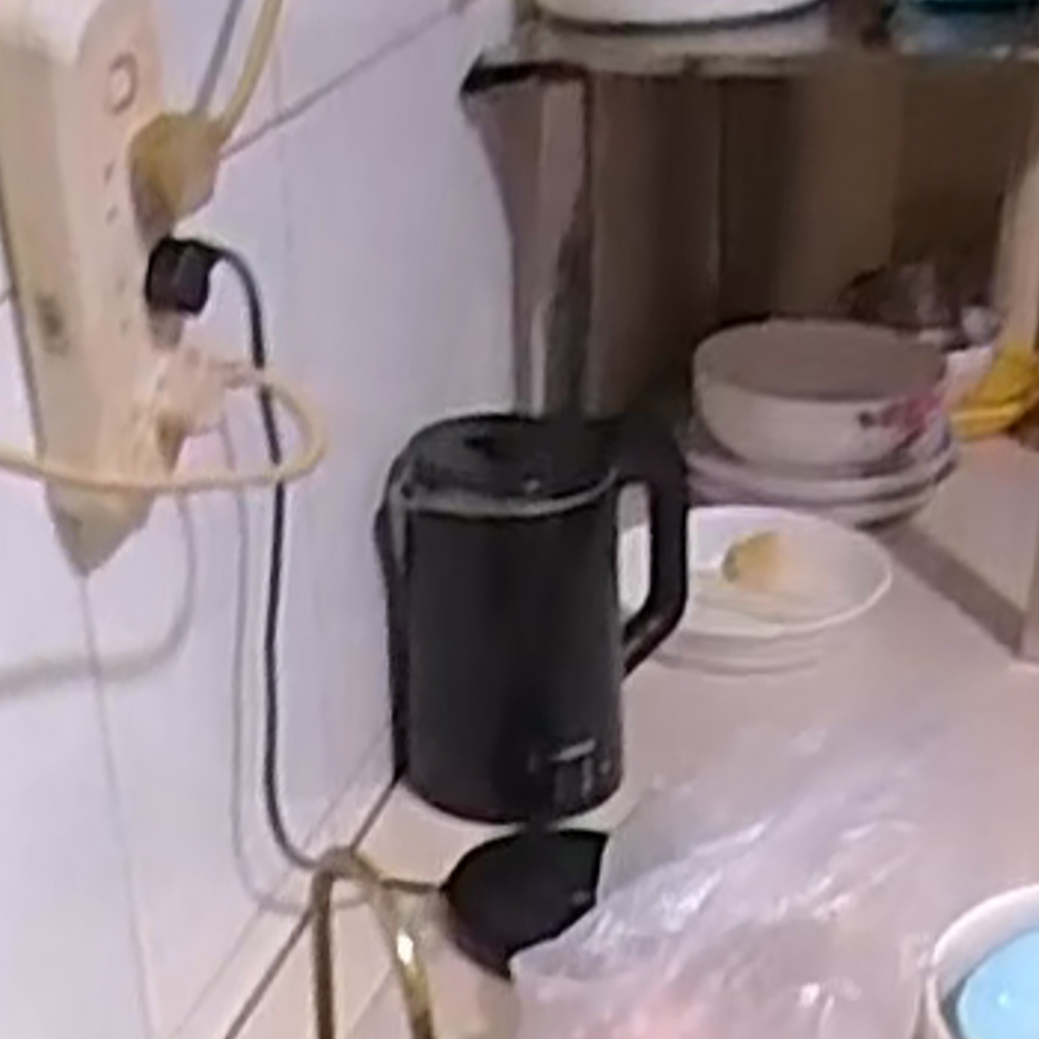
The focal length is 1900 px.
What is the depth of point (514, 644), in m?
1.077
